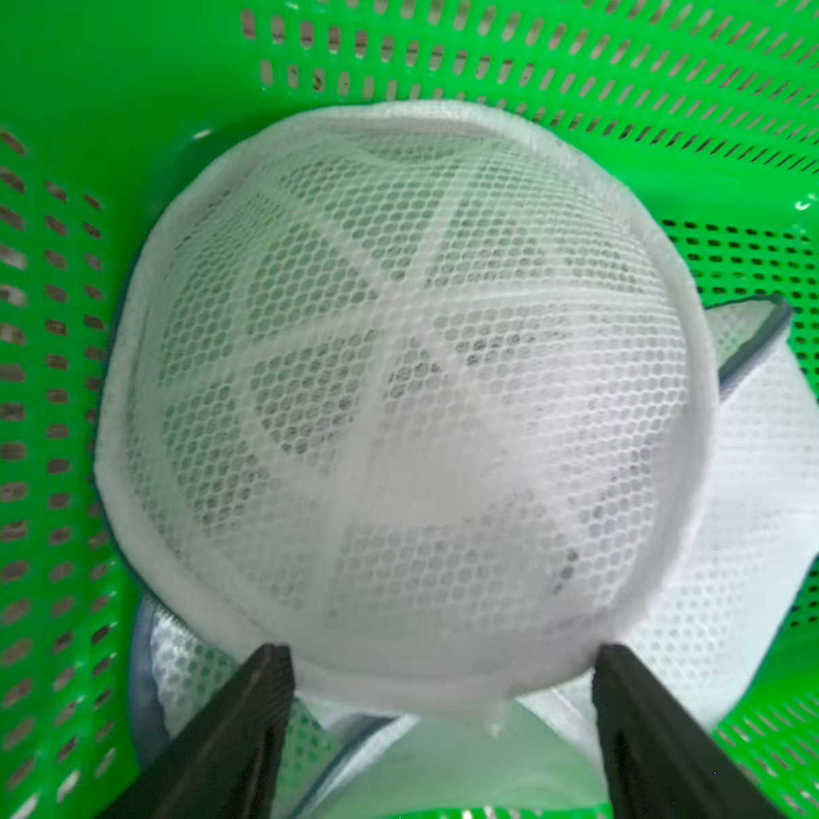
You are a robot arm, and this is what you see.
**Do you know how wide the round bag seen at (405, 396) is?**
Something like 0.141 meters.

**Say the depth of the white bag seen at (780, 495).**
Depth: 0.126 meters.

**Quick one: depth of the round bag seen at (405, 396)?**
Estimated at 0.094 meters.

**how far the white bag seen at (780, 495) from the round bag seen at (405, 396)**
I get 0.109 meters.

